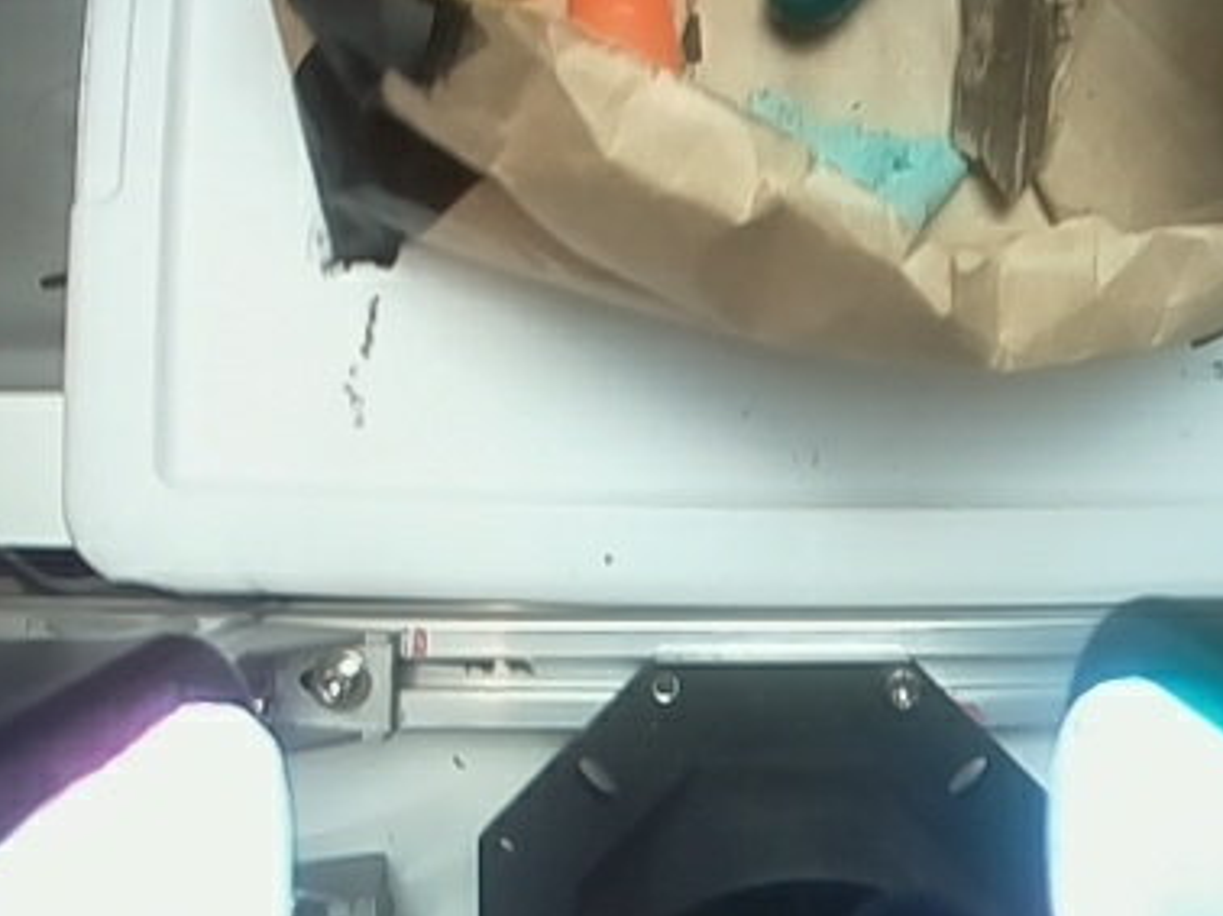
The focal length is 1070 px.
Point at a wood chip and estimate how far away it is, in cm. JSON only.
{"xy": [1014, 76], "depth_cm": 29.8}
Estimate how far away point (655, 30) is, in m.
0.281
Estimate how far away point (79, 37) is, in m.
0.312
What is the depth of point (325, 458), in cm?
29.6
